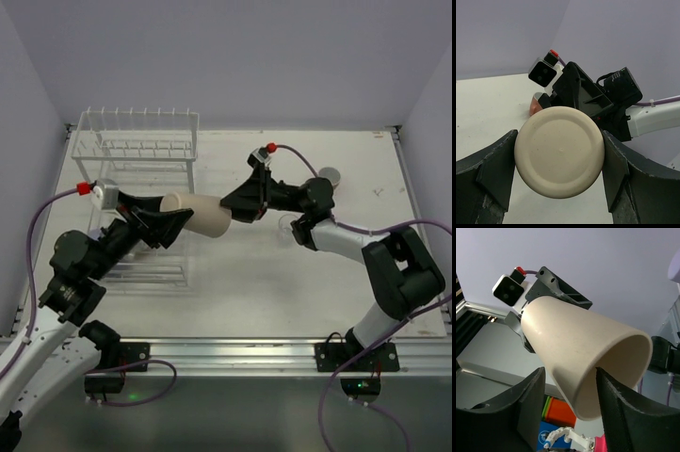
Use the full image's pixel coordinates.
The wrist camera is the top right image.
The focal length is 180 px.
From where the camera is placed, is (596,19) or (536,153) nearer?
(536,153)

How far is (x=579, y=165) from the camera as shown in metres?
0.115

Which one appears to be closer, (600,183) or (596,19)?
(600,183)

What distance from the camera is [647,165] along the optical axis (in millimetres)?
78

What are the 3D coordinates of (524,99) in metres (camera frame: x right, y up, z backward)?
(-0.182, 0.053, -0.761)

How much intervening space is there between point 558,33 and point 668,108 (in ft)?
2.474

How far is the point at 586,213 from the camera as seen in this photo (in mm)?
494

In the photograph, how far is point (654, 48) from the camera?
2.320 feet

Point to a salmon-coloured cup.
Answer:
(536, 103)

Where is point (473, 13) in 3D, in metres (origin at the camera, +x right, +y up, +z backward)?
(-0.307, 0.321, -0.589)

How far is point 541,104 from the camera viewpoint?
32.1 centimetres

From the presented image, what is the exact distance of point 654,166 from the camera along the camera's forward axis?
0.078m

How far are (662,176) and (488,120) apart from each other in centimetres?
60.1

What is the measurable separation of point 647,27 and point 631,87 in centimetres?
50.3

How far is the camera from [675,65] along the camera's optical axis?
676 millimetres

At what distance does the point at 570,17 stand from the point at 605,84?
2.188 feet

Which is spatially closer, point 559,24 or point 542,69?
point 542,69

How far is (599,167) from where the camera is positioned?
4.62 inches
